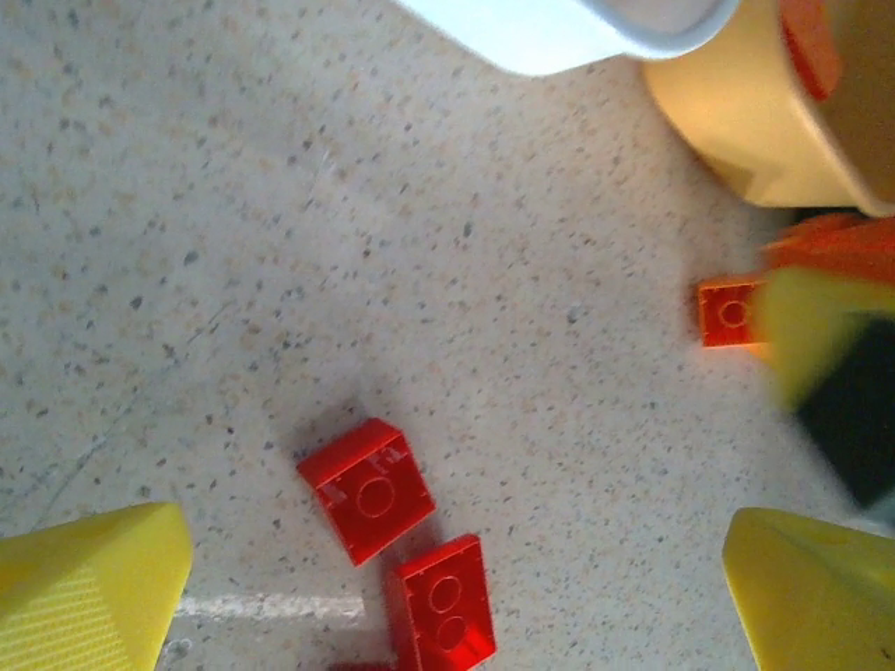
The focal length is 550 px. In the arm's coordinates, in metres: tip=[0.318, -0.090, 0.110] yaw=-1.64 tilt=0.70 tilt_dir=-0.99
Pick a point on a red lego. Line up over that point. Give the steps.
Red lego: at (365, 478)
Spot straight below the gripper: (289, 423)
Gap right in the image ~ 0.017 m
Gap up in the image ~ -0.015 m
Image right, in the arm's axes = (cos(yaw), sin(yaw)) = (cos(-1.64), sin(-1.64)) = (-0.069, -0.998)
Image up, in the arm's axes = (-sin(yaw), cos(yaw)) = (0.998, -0.069)
Move = gap right * image right + gap up * image up = 0.017 * (-0.069, -0.998) + (-0.015) * (0.998, -0.069) = (-0.016, -0.016) m
New position = tip + move = (0.318, -0.090) + (-0.016, -0.016) = (0.302, -0.106) m
Length of the move = sqrt((-0.016)**2 + (-0.016)**2) = 0.023 m
Lined up to begin with (within 0.02 m)? 0.023 >= 0.02, so no
